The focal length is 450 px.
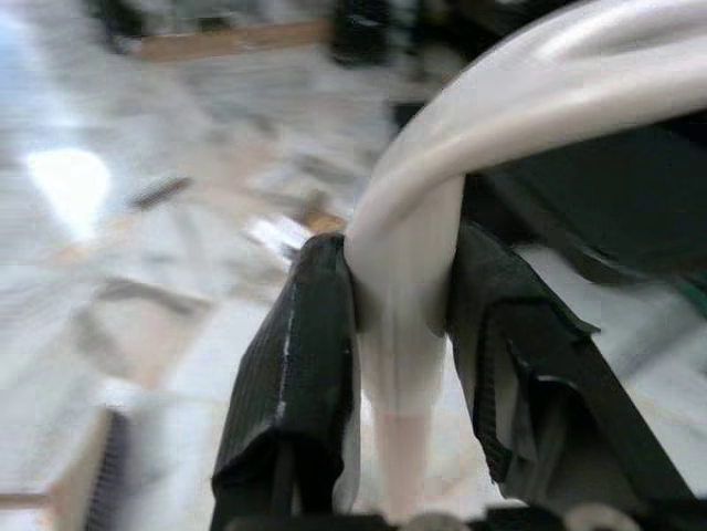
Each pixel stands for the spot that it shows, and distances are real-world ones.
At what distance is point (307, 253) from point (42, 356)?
1.13 m

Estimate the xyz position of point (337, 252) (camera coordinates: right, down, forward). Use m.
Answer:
(-0.003, -0.002, 0.080)

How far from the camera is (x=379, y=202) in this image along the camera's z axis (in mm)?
69

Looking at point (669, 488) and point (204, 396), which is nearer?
point (669, 488)

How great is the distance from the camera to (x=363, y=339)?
0.293ft

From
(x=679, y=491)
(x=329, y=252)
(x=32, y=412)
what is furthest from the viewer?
(x=32, y=412)

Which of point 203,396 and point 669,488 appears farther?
point 203,396

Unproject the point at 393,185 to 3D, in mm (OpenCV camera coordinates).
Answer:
(6, -11, 66)

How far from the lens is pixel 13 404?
35.42 inches

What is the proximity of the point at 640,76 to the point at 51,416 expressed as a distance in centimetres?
108.6

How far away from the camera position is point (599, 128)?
0.07m

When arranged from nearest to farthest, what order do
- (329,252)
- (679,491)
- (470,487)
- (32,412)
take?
(679,491), (329,252), (470,487), (32,412)

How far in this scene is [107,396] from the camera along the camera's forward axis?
90.0 centimetres

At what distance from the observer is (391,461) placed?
0.403 feet

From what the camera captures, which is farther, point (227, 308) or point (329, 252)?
point (227, 308)

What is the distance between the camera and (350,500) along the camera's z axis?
0.07 metres

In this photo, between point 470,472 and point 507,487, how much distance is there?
77.9 centimetres

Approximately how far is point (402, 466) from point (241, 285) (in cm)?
100.9

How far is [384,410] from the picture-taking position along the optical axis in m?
0.11

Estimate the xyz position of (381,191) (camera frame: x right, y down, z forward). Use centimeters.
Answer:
(0.4, -1.1, 6.9)

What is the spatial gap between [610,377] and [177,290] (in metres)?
1.13

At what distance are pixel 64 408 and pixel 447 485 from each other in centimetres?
75.3

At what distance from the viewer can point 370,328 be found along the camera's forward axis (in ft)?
0.28
